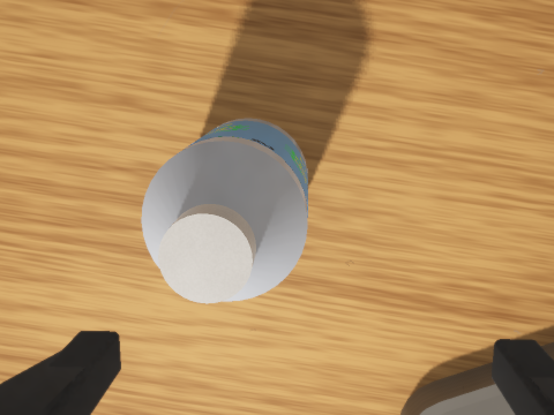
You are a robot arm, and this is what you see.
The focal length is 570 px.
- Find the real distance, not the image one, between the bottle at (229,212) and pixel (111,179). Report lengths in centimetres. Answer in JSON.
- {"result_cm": 15.4}
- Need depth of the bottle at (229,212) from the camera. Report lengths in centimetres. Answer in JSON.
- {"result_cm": 18.6}
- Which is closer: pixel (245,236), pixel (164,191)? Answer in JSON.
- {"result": "pixel (245,236)"}
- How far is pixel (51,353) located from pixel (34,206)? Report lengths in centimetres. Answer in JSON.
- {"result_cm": 9.1}
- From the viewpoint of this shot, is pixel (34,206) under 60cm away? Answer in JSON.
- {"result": true}
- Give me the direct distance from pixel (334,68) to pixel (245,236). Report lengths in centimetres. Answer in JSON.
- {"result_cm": 15.0}
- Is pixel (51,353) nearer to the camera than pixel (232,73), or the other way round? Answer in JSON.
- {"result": "pixel (232,73)"}
